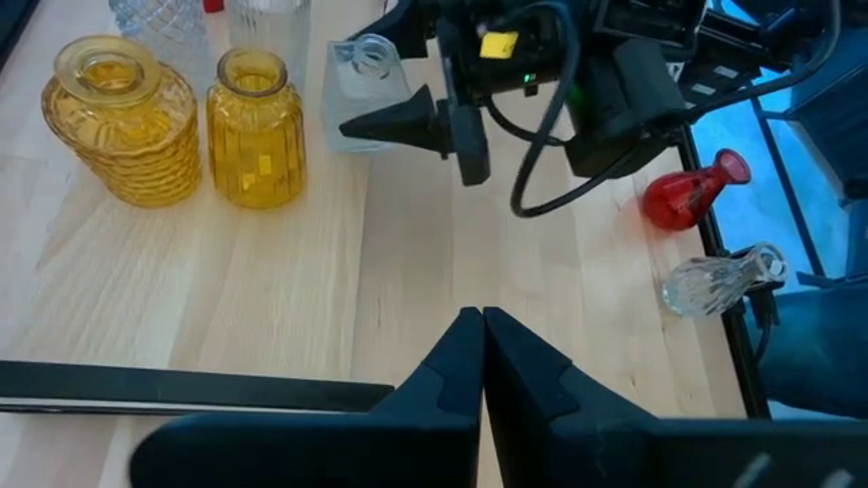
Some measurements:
To wedge a folded napkin into the gap between the yellow vase @ 254,103 and the red vase @ 680,197, which side of the red vase @ 680,197 should it go against, from the camera's view: right or left?
a: right
b: left
=> b: left
For someone standing across from the camera and looking straight back at it, is the yellow vase @ 254,103 to the left or right of the red vase @ 680,197?
a: right
b: left
=> a: right
If the camera may only move in a straight line, which of the yellow vase @ 254,103 or the red vase @ 680,197 is the longer trip to bump?
a: the red vase
b: the yellow vase
=> a: the red vase
If the camera's view of one object were obstructed by the other after lining them up, which would be doing the obstructing, the yellow vase @ 254,103 or the red vase @ 680,197?
a: the yellow vase
b: the red vase
=> a: the yellow vase
